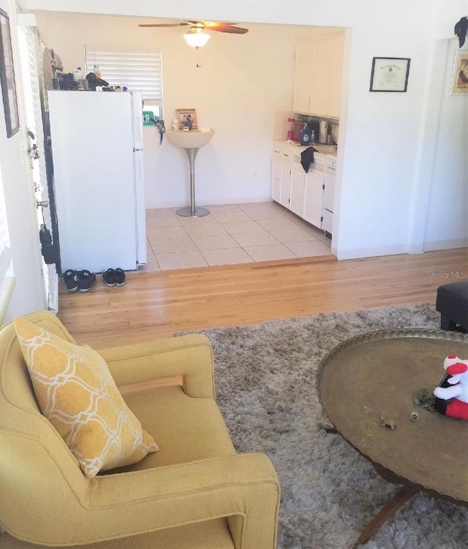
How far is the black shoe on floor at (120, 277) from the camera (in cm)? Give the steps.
Edges: (120, 268), (120, 286)
Physical span ~ 14.6 cm
Span in the image = 286 - 268 = 18 px
Focal length ~ 520 px
Depth = focal length * physical span / span in the image = 520 * 14.6 / 18 = 421.8 cm
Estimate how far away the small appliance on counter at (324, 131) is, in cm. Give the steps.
Edges: (323, 119), (323, 143)
Physical span ~ 28.7 cm
Span in the image = 143 - 119 = 24 px
Depth = focal length * physical span / span in the image = 520 * 28.7 / 24 = 621.8 cm
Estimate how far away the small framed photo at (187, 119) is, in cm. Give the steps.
Edges: (175, 119), (196, 119)
Physical span ~ 26.4 cm
Span in the image = 196 - 175 = 21 px
Depth = focal length * physical span / span in the image = 520 * 26.4 / 21 = 653.7 cm
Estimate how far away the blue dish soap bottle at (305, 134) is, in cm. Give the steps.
Edges: (306, 123), (305, 145)
Physical span ~ 27.0 cm
Span in the image = sqrt((306 - 305)**2 + (145 - 123)**2) = 22 px
Depth = focal length * physical span / span in the image = 520 * 27.0 / 22 = 638.2 cm
